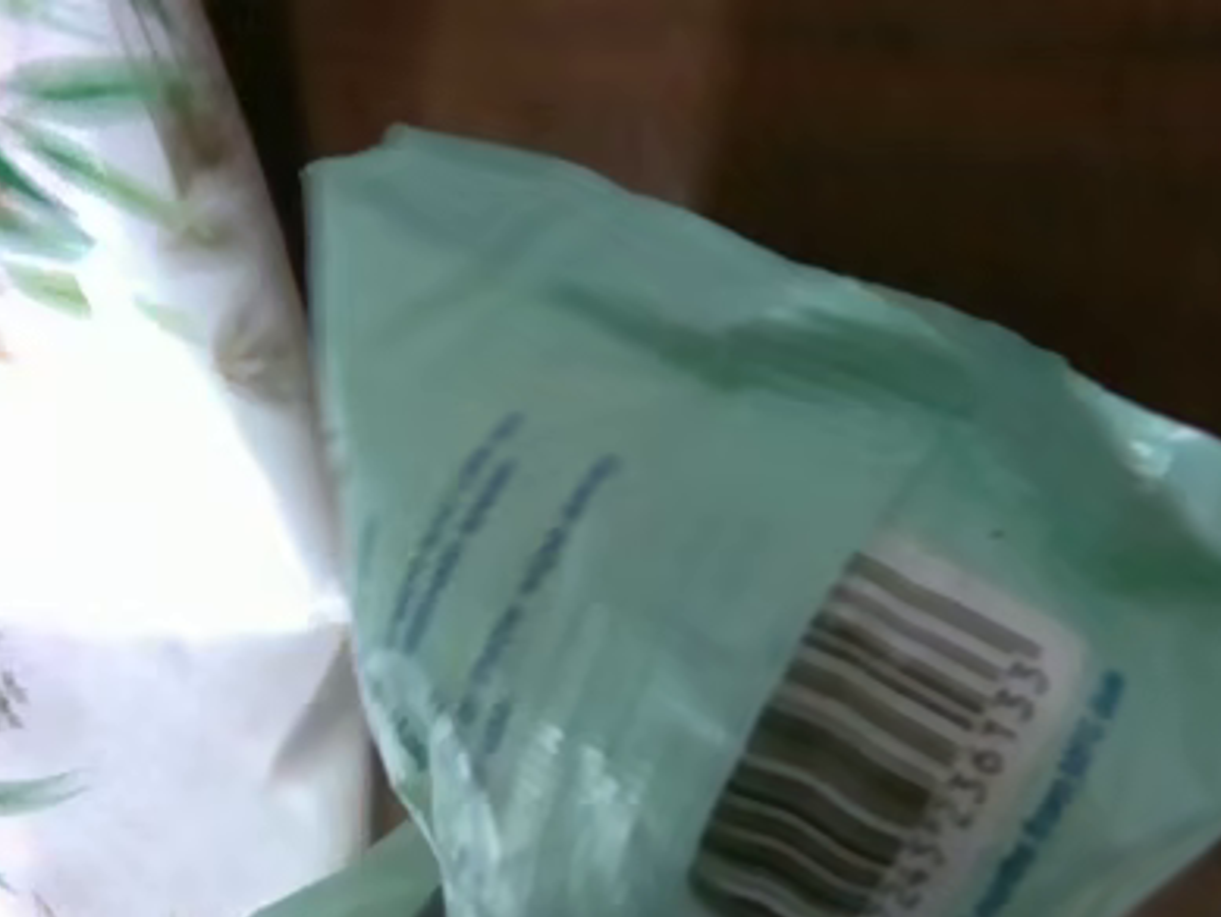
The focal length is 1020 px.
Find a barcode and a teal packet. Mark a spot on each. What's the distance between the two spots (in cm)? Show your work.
Barcode: at (899, 720), depth ≈ 6.3 cm
Teal packet: at (858, 639), depth ≈ 6.3 cm
Offset across the image ≈ 0.6 cm
Depth offset = 6.3 - 6.3 = 0.0 cm
Distance = √(offset across the image² + depth offset²) = √(0.6² + 0.0²) = 0.6 cm
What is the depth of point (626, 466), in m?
0.069
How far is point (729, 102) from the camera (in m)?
0.089
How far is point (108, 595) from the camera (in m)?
0.122
